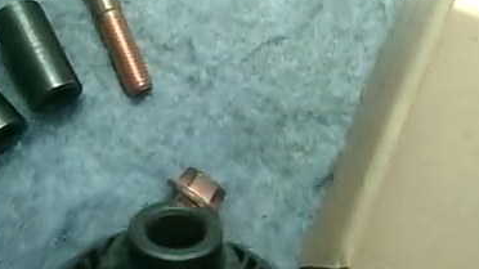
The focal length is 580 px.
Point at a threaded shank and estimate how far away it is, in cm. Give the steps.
Position in the image: (128, 61)
Opposite edges: (108, 10), (142, 95)
Apparent size = √((142 − 108)² + (95 − 10)²) = 92 px
Actual size ≈ 3.1 cm
Depth = focal length × actual size ÷ apparent size = 580 × 3.1 ÷ 92 = 19.5 cm
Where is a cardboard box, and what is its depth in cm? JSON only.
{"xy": [460, 219], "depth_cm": 19.0}
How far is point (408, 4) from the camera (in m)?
0.20
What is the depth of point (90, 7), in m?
0.20
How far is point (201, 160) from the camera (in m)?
0.20
